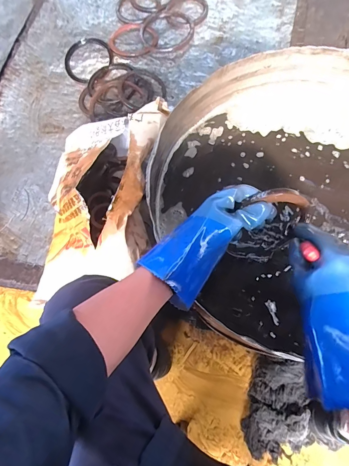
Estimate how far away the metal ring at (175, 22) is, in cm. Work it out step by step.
Opposite edges: (139, 31), (194, 31)
Real span ≈ 19.2 cm
Span in pixels = 194 − 139 = 55 px
Focal length ≈ 300 px
Depth = focal length × real span ÷ span in pixels = 300 × 19.2 ÷ 55 = 104.7 cm
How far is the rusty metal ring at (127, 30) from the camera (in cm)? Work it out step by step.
Opposite edges: (108, 41), (158, 41)
Real span ≈ 17.3 cm
Span in pixels = 158 − 108 = 50 px
Depth = focal length × real span ÷ span in pixels = 300 × 17.3 ÷ 50 = 103.8 cm
